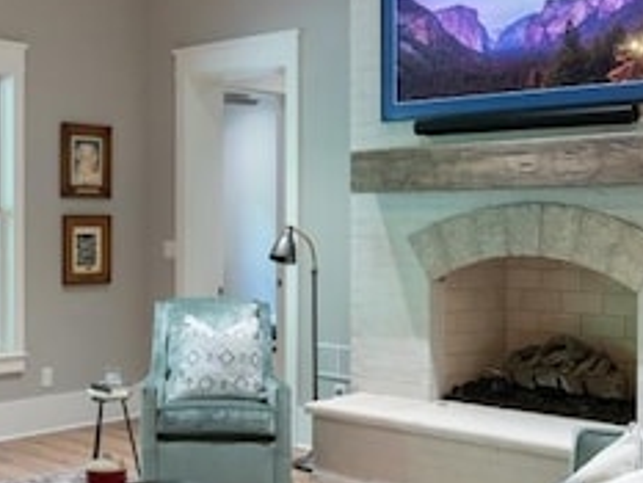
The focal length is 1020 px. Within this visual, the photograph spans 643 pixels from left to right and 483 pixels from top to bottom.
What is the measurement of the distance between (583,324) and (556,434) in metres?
0.98

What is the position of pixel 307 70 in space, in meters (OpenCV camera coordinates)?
(-0.10, -1.00, 6.05)

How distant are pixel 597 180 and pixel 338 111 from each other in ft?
5.57

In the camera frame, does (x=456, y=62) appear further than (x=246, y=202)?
No

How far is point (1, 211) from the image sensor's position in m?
6.10

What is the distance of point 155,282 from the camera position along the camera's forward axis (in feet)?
22.5

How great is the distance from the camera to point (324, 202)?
600cm

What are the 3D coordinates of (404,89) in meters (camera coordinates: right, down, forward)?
(0.41, -0.78, 5.39)

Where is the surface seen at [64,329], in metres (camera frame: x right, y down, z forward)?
(-1.66, 0.57, 6.43)

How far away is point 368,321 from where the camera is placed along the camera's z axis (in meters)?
5.53

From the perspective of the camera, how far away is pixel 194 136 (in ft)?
22.1

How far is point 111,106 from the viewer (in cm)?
669

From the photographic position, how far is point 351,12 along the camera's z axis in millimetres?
5661

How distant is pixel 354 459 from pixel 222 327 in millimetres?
958

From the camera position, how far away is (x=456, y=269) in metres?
5.30

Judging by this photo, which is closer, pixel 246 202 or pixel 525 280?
pixel 525 280

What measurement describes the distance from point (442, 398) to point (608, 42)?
1.88 m

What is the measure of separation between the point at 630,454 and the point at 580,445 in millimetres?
831

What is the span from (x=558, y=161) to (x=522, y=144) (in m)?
0.19

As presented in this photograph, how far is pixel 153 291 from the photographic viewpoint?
688 cm
